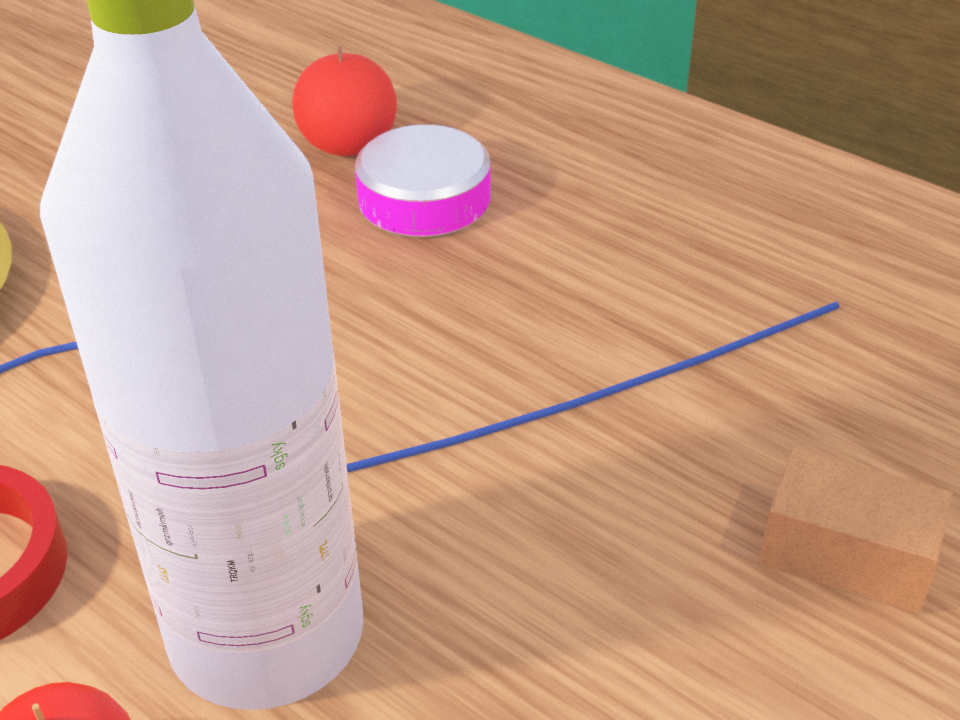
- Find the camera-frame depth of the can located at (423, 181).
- 0.773 meters
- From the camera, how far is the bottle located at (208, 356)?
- 0.406 meters
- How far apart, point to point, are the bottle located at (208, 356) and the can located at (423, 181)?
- 0.386 meters
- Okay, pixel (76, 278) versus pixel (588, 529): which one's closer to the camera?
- pixel (76, 278)
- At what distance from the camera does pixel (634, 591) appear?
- 0.580 meters
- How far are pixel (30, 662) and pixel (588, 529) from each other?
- 0.260 meters
